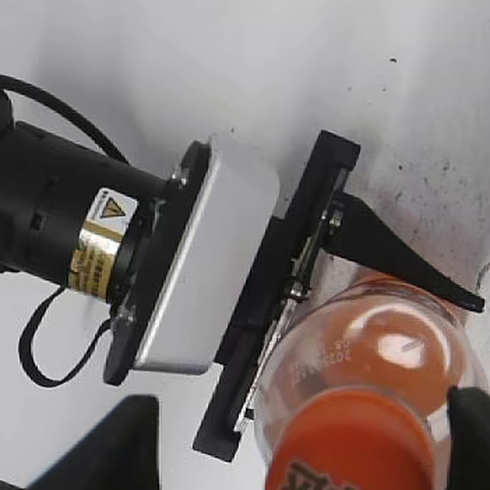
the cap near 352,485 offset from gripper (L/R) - 0.8 cm to the right
